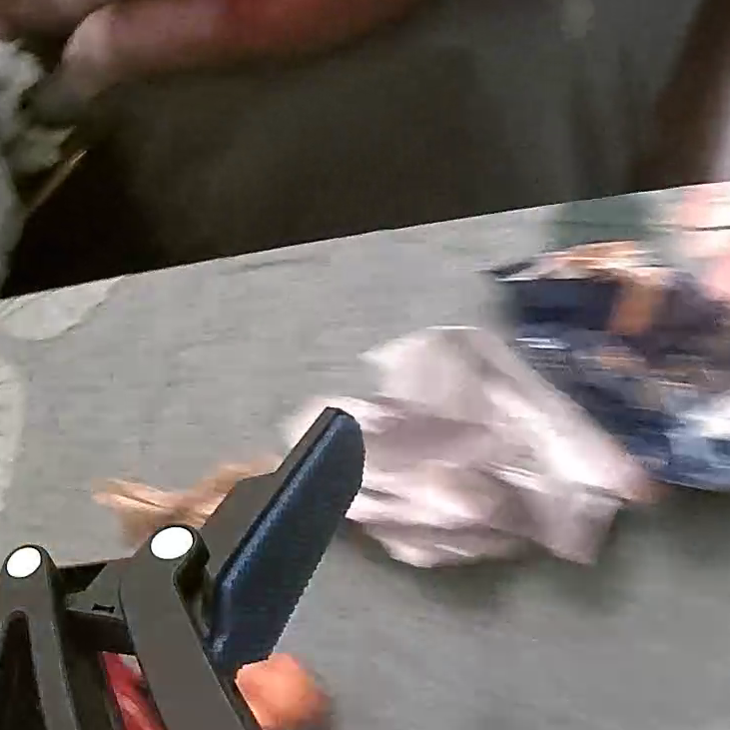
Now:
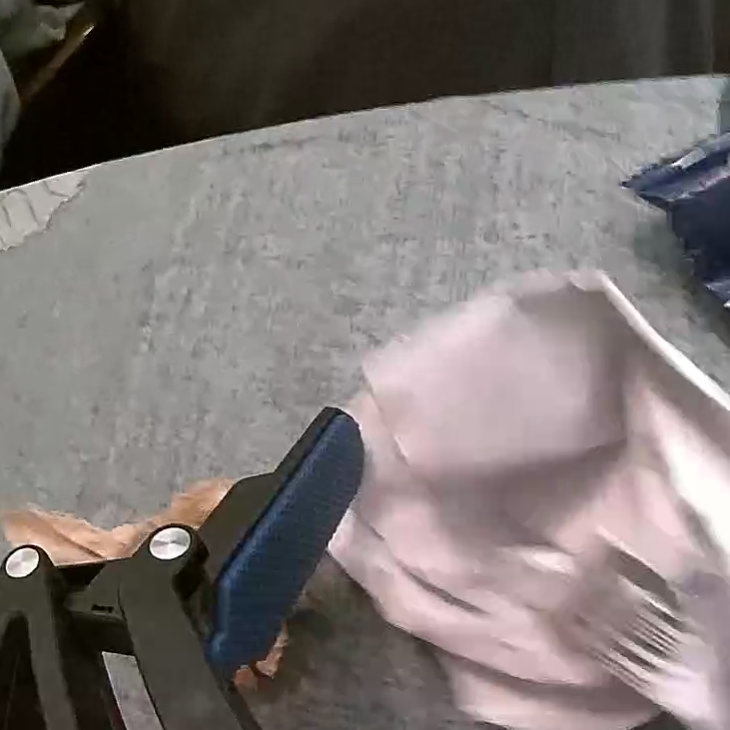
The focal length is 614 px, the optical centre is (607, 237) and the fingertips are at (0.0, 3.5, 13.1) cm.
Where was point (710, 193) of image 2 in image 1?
[537, 283]
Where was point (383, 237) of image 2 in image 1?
[335, 325]
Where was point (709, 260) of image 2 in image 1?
[531, 322]
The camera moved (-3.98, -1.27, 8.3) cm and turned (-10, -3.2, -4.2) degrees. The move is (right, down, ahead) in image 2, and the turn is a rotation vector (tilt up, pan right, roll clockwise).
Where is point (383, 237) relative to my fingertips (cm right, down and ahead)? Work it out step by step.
Match in image 1: (335, 325)
Lens distortion: too large to triangulate
Estimated depth ≈ 15.8 cm
Right of the camera ≈ -6.0 cm
Down from the camera ≈ 0.0 cm
Offset = (right, down, depth) - fingertips = (-6.0, 0.0, 15.8) - (0.0, 3.5, 13.1) = (-6.0, -3.5, 2.7) cm
Between the fingers? no
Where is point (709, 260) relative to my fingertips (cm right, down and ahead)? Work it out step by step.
Match in image 1: (531, 322)
Lens distortion: small
With the camera's turn undone = (531, 322) rotated by (10, 3.2, 4.2) degrees = (564, 210)
Shift in x = 564 - 709 = -145 px
Pixels from centre = 564 - 607 = -43 px
Depth = (focal length · move right - pixels from centre · move ahead) / shift = (614 · (-3.98) - (-43) · 8.3) / (-145) = (-2443.72 - (-356.9)) / (-145) = -2086.82 / (-145) = 14.4 cm
Right of the camera = (x - centre x) · depth / focal length = (709 - 607) · 14.4 / 614 = 2.4 cm
Down from the camera = (y - centre y) · depth / focal length = (260 - 237) · 14.4 / 614 = 0.5 cm
Offset = (right, down, depth) - fingertips = (2.4, 0.5, 14.4) - (0.0, 3.5, 13.1) = (2.4, -3.0, 1.3) cm
Between the fingers? no
